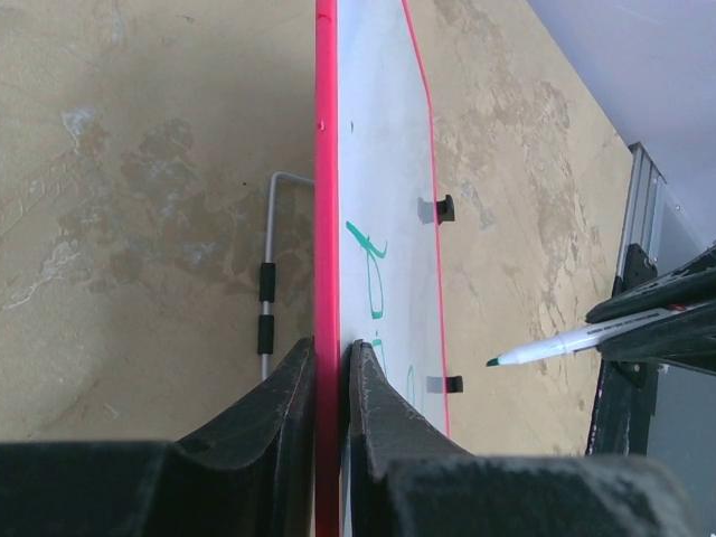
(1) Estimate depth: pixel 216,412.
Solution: It's roughly 29.3 centimetres from the lens.
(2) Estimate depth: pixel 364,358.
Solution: It's roughly 12.3 centimetres from the lens.
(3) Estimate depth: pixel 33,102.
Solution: It's roughly 26.6 centimetres from the lens.
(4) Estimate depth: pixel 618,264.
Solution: It's roughly 65.9 centimetres from the lens.
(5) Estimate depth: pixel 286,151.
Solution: It's roughly 36.3 centimetres from the lens.
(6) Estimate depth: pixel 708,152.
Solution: It's roughly 74.1 centimetres from the lens.
